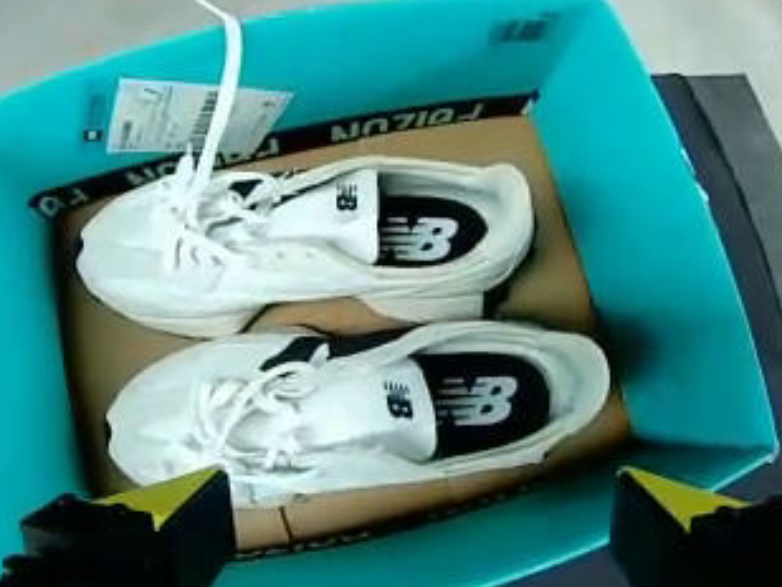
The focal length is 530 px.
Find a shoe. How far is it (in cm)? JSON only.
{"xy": [304, 413], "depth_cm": 25.6}
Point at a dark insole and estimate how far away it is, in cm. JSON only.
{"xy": [492, 395], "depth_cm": 30.8}
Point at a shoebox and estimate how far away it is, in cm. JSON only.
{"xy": [530, 79], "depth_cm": 35.7}
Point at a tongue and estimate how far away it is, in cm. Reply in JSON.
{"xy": [340, 216], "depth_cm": 27.0}
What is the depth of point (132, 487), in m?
0.306
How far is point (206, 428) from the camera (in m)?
0.242
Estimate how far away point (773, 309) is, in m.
0.416
